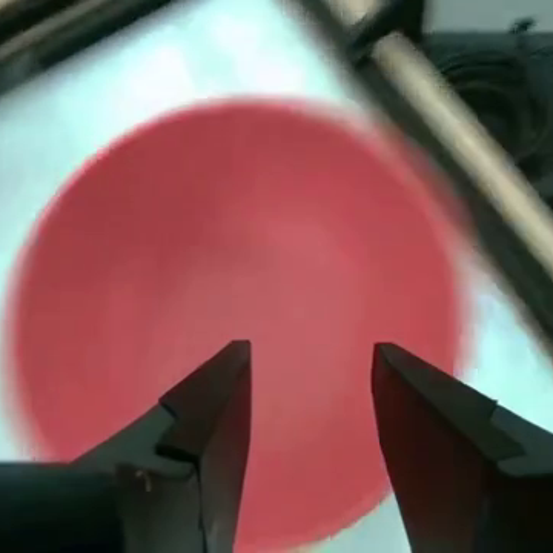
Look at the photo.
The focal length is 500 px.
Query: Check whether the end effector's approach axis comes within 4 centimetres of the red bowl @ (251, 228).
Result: Yep.
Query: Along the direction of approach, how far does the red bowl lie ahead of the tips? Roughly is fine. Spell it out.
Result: Twelve centimetres.
